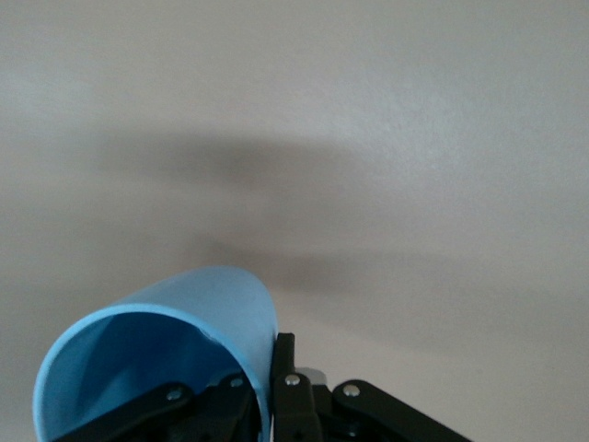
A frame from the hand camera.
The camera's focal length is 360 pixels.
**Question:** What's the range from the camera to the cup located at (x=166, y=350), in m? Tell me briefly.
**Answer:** Close to 0.181 meters.

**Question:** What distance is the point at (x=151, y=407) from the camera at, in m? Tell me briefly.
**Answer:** Approximately 0.103 meters.

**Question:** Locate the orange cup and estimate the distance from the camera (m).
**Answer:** I can't spot any orange cup.

